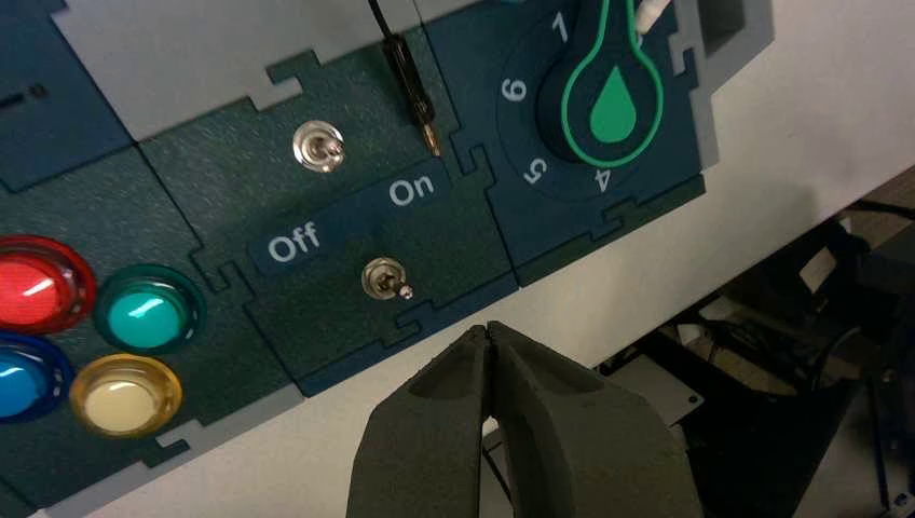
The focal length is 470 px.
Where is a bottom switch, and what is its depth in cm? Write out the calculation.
Pixel: (381, 281)
Edges: (362, 278), (405, 278)
Size in the image = 405 - 362 = 43 px
True size ≈ 1.6 cm
Distance from the camera = focal length × true size / size in the image = 470 × 1.6 / 43 = 17.5 cm
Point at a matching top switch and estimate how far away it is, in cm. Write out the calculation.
Pixel: (317, 148)
Edges: (318, 120), (318, 172)
Size in the image = 172 - 120 = 52 px
True size ≈ 1.7 cm
Distance from the camera = focal length × true size / size in the image = 470 × 1.7 / 52 = 15.4 cm
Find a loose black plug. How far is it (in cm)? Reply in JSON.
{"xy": [415, 96], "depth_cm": 14.9}
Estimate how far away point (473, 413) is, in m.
0.08
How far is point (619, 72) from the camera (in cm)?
16.4
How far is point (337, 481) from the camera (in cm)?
31.2
